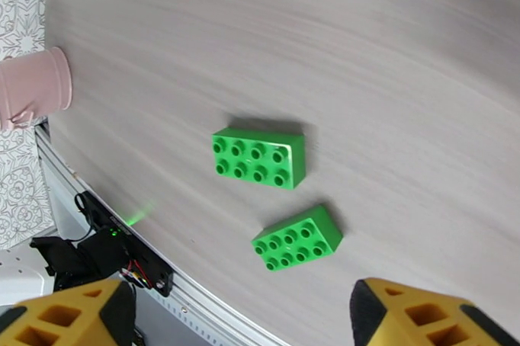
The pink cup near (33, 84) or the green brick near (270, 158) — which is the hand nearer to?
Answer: green brick
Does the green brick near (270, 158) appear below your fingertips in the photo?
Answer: no
